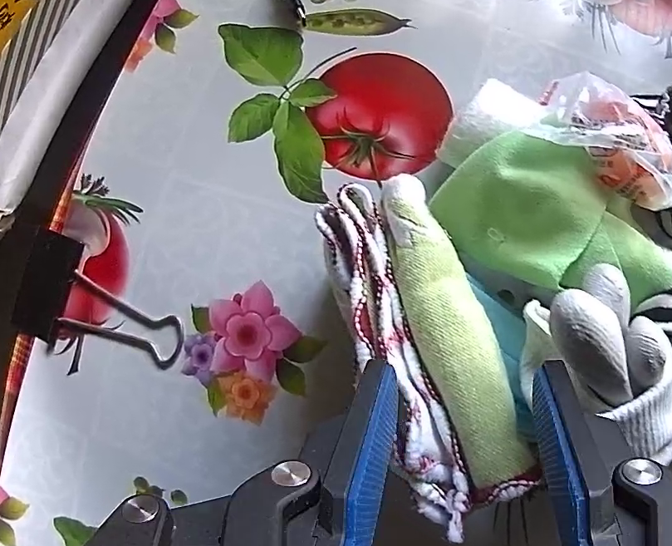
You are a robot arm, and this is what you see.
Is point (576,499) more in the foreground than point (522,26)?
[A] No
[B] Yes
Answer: B
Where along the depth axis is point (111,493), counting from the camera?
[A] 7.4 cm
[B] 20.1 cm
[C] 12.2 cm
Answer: B
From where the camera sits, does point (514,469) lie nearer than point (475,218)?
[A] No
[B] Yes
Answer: B
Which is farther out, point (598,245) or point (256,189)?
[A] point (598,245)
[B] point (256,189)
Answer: B
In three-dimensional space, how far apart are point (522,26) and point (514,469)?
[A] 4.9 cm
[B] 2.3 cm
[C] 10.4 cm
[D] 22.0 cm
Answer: D
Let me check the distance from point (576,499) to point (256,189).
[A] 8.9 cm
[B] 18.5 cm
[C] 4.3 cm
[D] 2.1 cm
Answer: B
